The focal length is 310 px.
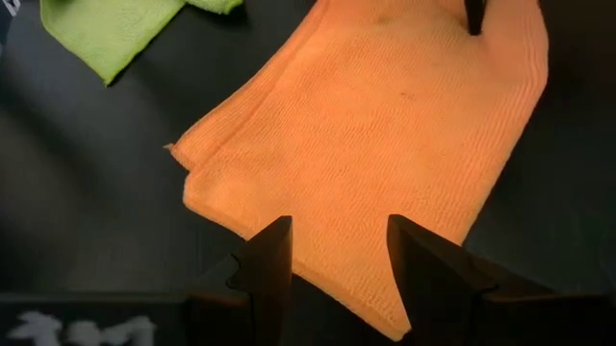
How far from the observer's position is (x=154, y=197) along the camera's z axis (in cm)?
21.5

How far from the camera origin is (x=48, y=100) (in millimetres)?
292

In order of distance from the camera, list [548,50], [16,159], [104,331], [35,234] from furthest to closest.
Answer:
[16,159] → [35,234] → [548,50] → [104,331]

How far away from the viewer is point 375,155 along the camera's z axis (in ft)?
0.57

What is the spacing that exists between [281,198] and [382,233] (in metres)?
0.06

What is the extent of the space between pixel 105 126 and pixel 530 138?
0.30 m

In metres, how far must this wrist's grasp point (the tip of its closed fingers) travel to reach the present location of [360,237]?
0.05

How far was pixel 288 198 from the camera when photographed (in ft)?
0.58

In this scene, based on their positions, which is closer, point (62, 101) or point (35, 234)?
point (35, 234)

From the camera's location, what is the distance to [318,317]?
0.16m

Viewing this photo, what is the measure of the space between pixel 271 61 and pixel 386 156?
0.372 feet

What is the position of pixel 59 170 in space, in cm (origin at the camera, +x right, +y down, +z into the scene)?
(-20.3, -0.3, 25.1)

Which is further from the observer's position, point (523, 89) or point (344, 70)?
point (344, 70)

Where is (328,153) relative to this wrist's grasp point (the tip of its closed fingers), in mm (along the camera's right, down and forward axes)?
(1, -31, 73)

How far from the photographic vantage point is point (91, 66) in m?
0.29

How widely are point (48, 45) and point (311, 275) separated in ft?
1.25

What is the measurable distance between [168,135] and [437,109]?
18.7 centimetres

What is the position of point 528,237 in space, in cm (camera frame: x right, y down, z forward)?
(10.2, 3.0, 14.4)

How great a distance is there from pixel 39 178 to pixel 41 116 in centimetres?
6.9

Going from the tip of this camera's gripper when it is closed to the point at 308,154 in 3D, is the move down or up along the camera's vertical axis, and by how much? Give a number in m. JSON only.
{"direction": "up", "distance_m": 0.031}

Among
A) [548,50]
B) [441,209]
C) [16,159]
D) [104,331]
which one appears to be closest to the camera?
[104,331]

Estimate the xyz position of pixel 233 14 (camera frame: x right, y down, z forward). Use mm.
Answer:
(-66, -138, 268)

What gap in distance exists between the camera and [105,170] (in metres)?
0.24

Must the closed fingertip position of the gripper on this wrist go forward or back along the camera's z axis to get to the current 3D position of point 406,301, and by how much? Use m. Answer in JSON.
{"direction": "back", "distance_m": 0.019}

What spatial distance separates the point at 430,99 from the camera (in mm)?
180

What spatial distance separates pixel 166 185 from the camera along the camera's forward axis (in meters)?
0.22

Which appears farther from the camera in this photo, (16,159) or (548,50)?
(16,159)
